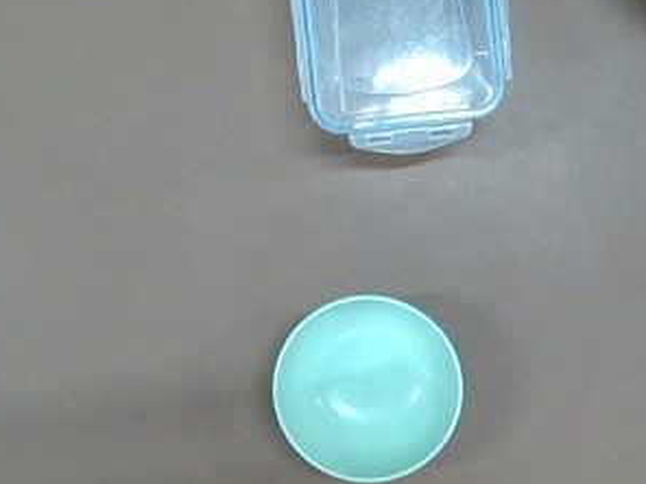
To fit around the green bowl near 369,376, the fingers should spread 139 mm.
The distance from the camera to the green bowl near 369,376 is 641 mm.
